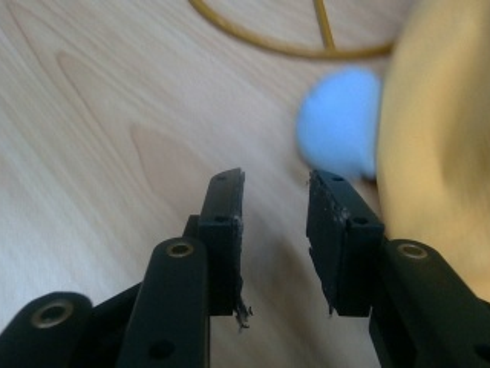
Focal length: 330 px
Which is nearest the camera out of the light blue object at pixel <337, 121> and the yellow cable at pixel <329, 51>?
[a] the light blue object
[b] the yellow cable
a
